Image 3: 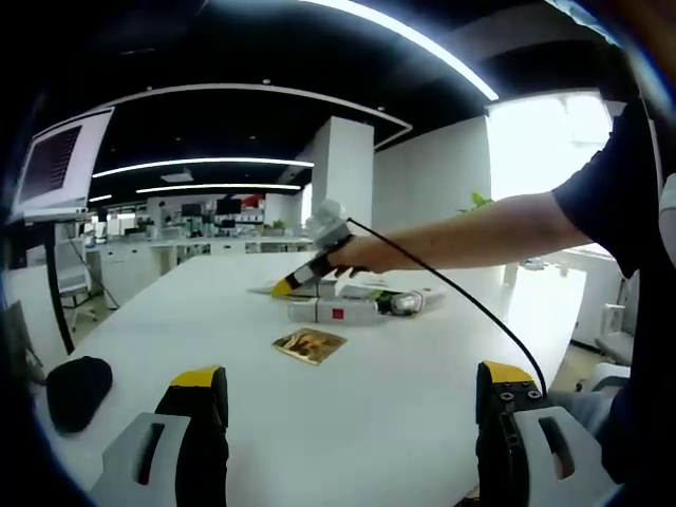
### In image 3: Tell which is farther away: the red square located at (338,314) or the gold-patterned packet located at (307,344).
The red square.

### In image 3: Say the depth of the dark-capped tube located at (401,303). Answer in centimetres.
Approx. 33.3 cm.

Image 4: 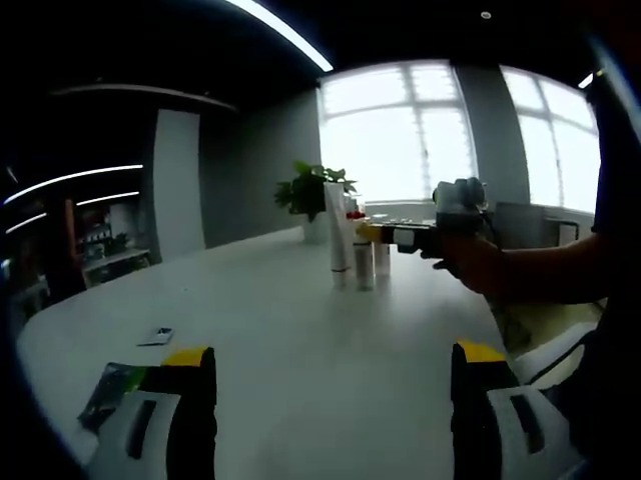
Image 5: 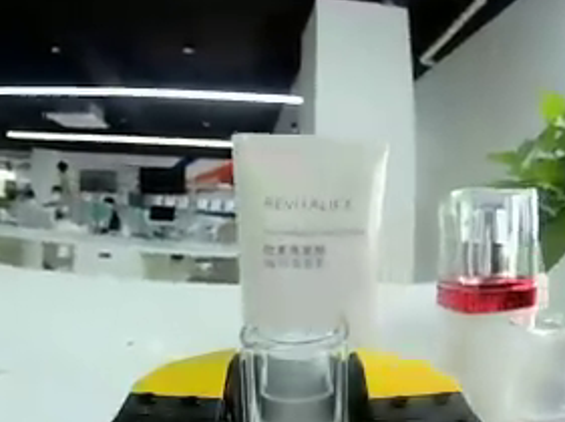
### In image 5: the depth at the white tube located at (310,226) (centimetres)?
Approx. 15.2 cm.

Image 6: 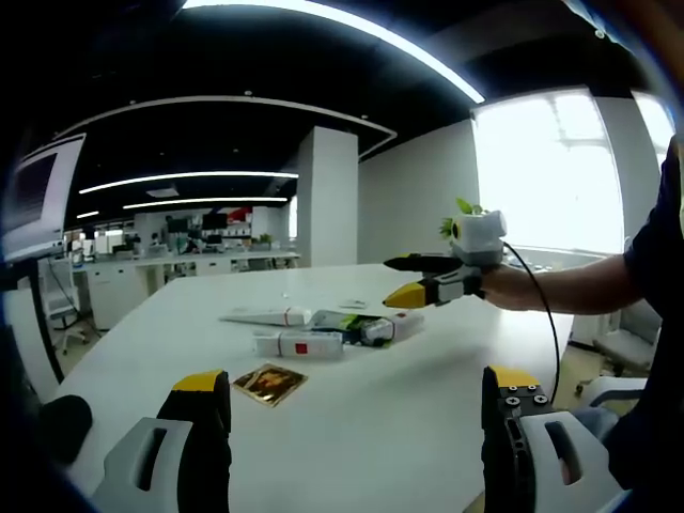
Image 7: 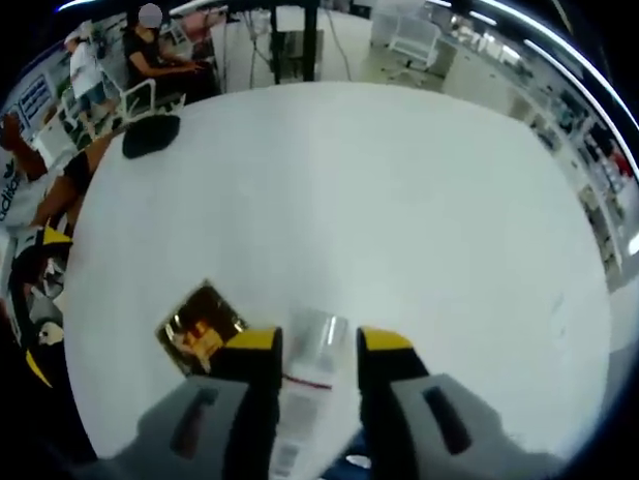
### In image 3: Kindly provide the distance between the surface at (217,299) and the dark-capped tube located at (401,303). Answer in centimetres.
Approx. 32.1 cm.

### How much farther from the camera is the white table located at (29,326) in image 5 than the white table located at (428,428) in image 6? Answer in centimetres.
33.6 cm.

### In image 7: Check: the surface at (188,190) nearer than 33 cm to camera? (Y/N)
Y.

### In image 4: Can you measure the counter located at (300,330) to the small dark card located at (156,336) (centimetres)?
Approx. 22.7 cm.

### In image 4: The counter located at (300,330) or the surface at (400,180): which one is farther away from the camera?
The surface at (400,180).

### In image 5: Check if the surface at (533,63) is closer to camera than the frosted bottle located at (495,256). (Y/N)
N.

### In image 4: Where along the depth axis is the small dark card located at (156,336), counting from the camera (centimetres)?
Approx. 22.1 cm.

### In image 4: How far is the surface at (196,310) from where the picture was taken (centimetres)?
Approx. 31.5 cm.

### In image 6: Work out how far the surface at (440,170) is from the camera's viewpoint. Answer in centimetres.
Approx. 258.5 cm.

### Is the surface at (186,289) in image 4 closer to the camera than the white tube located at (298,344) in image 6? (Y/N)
N.

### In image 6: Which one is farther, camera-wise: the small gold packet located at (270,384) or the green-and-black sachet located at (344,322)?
The green-and-black sachet.

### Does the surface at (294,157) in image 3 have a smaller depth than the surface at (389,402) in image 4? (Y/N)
N.

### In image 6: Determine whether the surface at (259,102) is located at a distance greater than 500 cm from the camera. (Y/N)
N.

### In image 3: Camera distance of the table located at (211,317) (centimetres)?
Approx. 27.7 cm.

